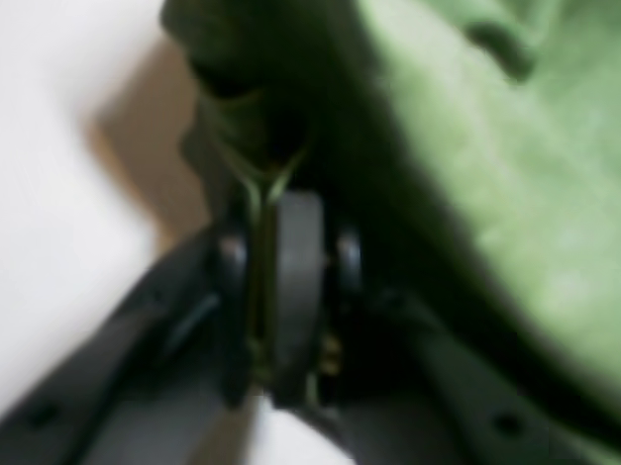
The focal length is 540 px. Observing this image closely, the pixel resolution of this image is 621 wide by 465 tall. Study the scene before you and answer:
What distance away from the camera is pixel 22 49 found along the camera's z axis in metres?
0.119

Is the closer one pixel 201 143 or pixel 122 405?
pixel 122 405

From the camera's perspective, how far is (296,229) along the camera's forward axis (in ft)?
0.329

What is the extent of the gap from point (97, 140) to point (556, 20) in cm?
11.7

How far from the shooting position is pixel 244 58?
102 millimetres

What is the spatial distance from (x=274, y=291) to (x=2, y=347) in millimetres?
68

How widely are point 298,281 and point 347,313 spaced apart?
0.011 meters

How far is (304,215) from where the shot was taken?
0.332 feet

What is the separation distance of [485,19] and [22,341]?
134 millimetres

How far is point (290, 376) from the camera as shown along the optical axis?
103 mm

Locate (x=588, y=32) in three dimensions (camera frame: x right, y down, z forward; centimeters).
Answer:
(7.1, -5.1, 14.4)

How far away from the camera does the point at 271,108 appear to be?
105mm

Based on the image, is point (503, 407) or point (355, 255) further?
point (355, 255)

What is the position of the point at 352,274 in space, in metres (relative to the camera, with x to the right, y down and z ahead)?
(0.007, 0.008, 0.096)

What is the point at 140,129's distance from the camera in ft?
0.406

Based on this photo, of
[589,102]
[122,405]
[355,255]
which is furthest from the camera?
[589,102]

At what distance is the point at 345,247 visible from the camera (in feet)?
0.330

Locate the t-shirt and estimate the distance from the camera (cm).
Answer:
(620,137), 14.9 cm
